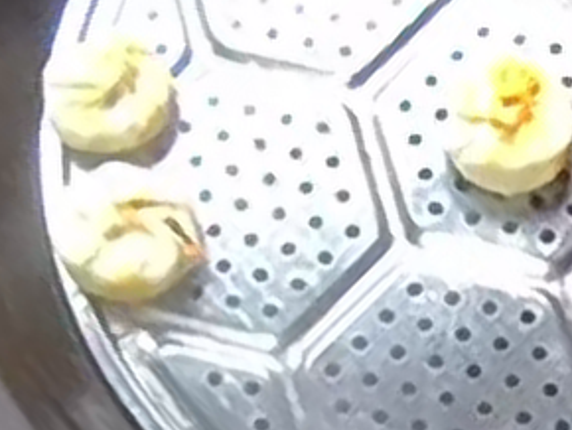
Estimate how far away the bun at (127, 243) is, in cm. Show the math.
Edge pixels: (50, 237), (203, 237)
Actual size ≈ 7.1 cm
Size in pixels = 203 - 50 = 153 px
Focal length ≈ 1410 px
Distance from the camera = focal length · actual size / size in pixels = 1410 · 7.1 / 153 = 65.4 cm
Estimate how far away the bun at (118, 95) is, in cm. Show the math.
Edge pixels: (43, 93), (176, 93)
Actual size ≈ 6.3 cm
Size in pixels = 176 - 43 = 133 px
Distance from the camera = focal length · actual size / size in pixels = 1410 · 6.3 / 133 = 66.8 cm
